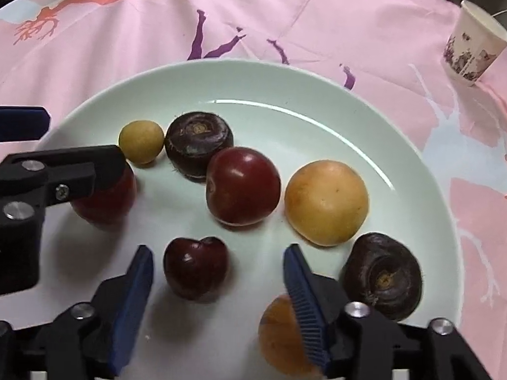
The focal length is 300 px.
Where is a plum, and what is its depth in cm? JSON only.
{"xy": [110, 198], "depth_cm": 14.1}
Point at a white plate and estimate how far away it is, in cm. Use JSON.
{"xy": [323, 99], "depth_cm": 19.2}
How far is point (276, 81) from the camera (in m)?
0.199
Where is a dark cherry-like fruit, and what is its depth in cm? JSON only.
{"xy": [196, 269], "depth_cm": 13.1}
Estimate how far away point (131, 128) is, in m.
0.174
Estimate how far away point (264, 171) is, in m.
0.144
